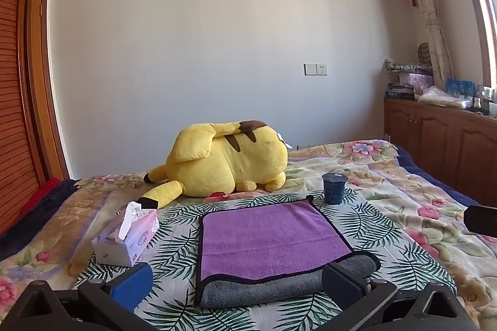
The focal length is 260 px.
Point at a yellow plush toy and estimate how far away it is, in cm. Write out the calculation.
Pixel: (210, 159)
Edges: (205, 123), (215, 192)
Span in pixels = √((215 - 205)² + (192 - 123)²) = 70 px
True span ≈ 21.3 cm
Distance from the camera = focal length × true span / span in pixels = 260 × 21.3 / 70 = 79.1 cm
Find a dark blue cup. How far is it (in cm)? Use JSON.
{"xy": [333, 181], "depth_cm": 61.5}
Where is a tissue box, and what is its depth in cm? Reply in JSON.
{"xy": [110, 253], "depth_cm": 45.6}
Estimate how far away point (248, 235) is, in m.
0.532
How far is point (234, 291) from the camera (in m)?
0.366
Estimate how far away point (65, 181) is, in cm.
88.4
